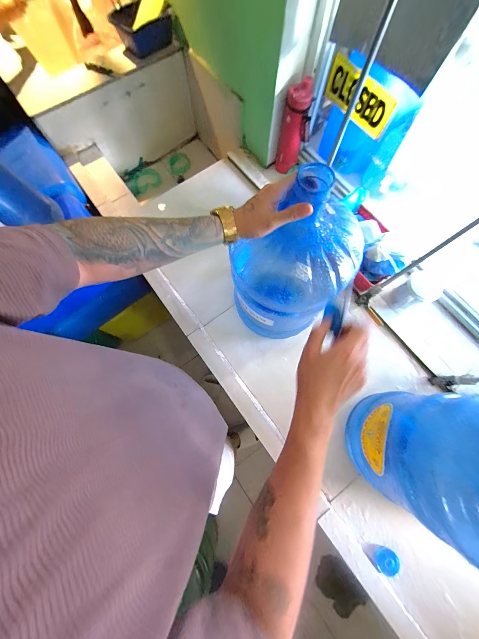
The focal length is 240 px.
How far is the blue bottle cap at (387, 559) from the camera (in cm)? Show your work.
Edge pixels: (387, 547), (387, 577)
True size ≈ 7.3 cm
Size in the image = 577 - 547 = 30 px
Distance = focal length · true size / size in the image = 240 · 7.3 / 30 = 58.4 cm
